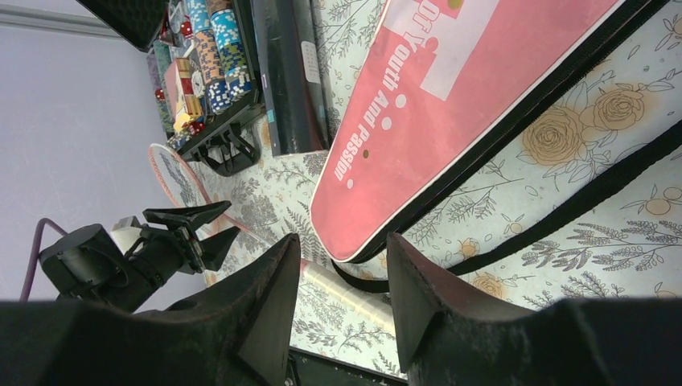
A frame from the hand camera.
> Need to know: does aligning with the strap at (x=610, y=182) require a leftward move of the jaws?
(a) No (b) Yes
(a)
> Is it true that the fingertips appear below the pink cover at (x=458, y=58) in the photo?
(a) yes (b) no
(a)
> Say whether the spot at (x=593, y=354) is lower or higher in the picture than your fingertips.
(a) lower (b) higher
(a)
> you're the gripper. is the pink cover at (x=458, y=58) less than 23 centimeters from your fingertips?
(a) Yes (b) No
(a)
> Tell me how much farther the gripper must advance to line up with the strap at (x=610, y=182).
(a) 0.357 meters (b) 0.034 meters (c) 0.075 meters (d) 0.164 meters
(c)
